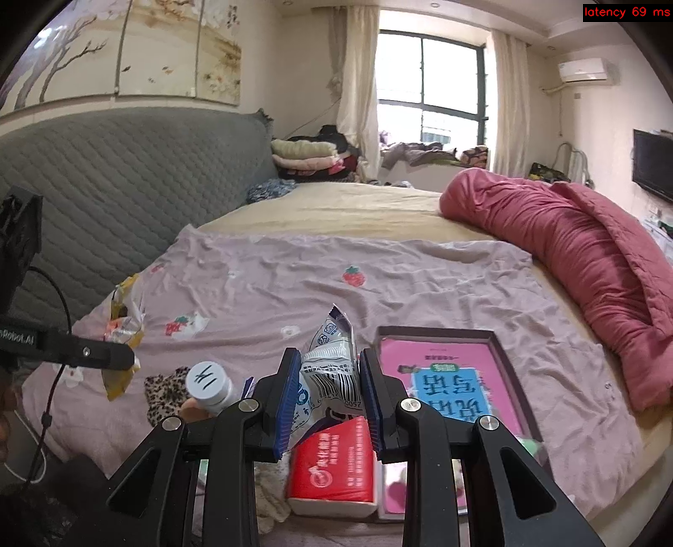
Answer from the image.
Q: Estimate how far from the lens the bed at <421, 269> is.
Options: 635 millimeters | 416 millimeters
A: 635 millimeters
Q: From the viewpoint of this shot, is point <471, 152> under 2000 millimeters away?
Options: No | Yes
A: No
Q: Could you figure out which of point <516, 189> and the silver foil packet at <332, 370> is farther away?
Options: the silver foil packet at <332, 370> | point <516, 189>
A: point <516, 189>
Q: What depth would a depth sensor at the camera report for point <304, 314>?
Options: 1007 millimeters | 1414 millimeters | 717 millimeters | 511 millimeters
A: 511 millimeters
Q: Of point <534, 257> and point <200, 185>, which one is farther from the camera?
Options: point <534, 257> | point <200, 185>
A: point <200, 185>
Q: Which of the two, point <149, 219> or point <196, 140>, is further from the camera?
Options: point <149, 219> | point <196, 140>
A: point <196, 140>
